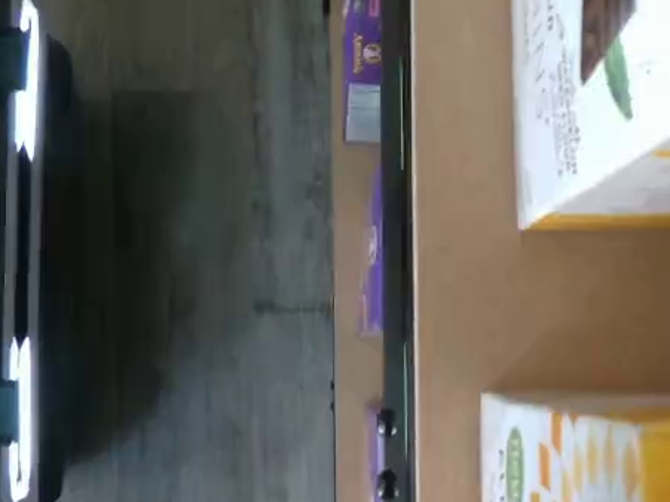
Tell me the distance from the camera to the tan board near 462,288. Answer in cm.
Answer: about 24.9 cm
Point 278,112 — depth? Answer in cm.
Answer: about 100.3 cm
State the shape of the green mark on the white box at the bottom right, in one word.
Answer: Oval
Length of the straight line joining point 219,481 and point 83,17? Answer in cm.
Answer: about 52.2 cm
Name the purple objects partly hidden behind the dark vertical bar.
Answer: Small purple boxes
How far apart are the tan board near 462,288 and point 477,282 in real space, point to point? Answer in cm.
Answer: about 0.5 cm
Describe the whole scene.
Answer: Several product boxes sit on tan surfaces on the right side, with white and yellow packaging nearest the camera and purple packaging behind a dark vertical rail. To the left is a grey, wood-look floor, with a dark object carrying bright reflections or lights at the far left edge.
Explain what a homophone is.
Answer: A homophone is a word that sounds the same as another word but has a different meaning, such as "pair" and "pear".
